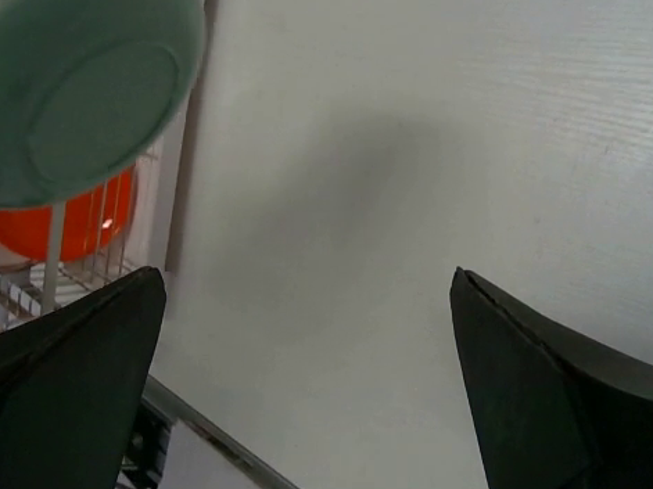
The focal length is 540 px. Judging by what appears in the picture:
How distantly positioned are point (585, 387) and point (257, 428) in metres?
0.505

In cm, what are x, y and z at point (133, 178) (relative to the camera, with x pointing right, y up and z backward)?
(-21.8, 7.6, -61.4)

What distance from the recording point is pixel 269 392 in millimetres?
528

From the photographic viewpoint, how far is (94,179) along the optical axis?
0.278 metres

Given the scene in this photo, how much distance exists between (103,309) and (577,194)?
12.55 inches

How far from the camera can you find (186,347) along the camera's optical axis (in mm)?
603

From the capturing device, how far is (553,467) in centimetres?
8.4

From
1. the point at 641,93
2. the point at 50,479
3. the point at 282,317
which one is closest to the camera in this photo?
the point at 50,479

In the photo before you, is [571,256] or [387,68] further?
[387,68]

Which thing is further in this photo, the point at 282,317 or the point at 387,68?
the point at 282,317

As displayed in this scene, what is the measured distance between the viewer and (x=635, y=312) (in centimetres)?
33.1

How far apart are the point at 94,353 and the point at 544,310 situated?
0.323 metres

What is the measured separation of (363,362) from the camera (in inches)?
18.08

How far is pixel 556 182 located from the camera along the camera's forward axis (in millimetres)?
355

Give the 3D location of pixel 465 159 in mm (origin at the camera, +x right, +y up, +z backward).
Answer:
(101, 62, -393)

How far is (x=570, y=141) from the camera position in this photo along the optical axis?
34.8 cm

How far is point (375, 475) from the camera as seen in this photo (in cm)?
45.8

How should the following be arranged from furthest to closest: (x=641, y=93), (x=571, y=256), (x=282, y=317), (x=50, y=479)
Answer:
(x=282, y=317) > (x=571, y=256) > (x=641, y=93) > (x=50, y=479)

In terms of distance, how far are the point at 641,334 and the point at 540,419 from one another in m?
0.289

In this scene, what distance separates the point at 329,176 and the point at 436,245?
116 millimetres

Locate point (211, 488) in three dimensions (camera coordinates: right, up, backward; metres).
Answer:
(-0.121, -0.257, -0.582)

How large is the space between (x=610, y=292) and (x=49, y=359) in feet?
1.101

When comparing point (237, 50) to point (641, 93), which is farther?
point (237, 50)
